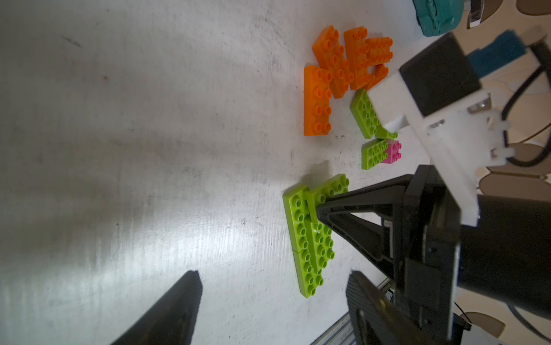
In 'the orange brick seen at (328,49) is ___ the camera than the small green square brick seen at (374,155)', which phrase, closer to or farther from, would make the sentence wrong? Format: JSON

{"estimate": "farther from"}

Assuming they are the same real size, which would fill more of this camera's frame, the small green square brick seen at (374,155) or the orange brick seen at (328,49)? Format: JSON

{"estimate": "the orange brick"}

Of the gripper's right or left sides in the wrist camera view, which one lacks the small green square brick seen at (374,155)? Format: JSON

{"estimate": "left"}

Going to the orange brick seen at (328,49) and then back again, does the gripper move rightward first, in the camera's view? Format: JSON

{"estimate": "yes"}

